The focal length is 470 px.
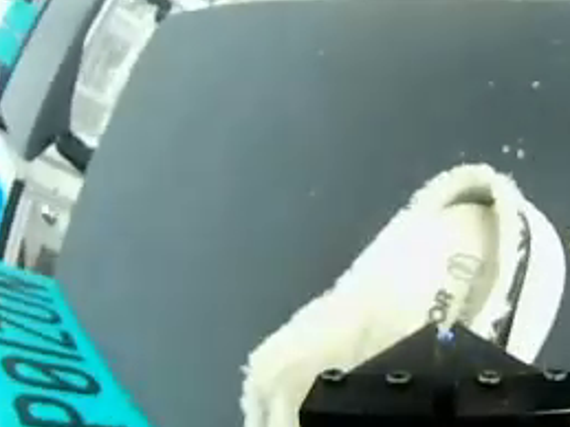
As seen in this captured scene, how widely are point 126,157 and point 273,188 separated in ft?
0.91

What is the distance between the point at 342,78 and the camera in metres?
0.33

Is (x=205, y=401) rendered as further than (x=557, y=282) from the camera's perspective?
Yes

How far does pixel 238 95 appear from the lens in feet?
1.36

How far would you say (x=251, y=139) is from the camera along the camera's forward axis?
379 mm

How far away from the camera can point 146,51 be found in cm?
62.4

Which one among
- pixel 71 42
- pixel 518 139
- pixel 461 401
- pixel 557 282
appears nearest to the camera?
pixel 461 401

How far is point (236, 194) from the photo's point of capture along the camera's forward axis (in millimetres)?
370

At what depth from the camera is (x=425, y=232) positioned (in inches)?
7.96

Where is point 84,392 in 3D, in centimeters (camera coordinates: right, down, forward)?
(-19.3, 15.9, 37.4)

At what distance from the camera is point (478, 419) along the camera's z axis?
0.233 ft

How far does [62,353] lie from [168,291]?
15.0cm

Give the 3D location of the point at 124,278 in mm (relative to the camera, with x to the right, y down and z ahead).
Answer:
(-171, 68, 462)

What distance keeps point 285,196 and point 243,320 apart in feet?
0.30

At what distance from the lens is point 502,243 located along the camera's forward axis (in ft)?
0.56

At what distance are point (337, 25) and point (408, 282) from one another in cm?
24.0

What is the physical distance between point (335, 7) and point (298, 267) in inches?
8.53

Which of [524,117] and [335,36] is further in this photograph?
[335,36]

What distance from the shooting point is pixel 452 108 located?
0.26 metres

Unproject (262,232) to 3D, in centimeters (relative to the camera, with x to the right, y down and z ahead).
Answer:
(-1.6, 1.3, 33.7)

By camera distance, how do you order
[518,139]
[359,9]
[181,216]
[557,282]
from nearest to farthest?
[557,282] → [518,139] → [359,9] → [181,216]

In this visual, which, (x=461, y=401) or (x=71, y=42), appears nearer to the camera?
(x=461, y=401)

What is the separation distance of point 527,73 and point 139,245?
14.99 inches
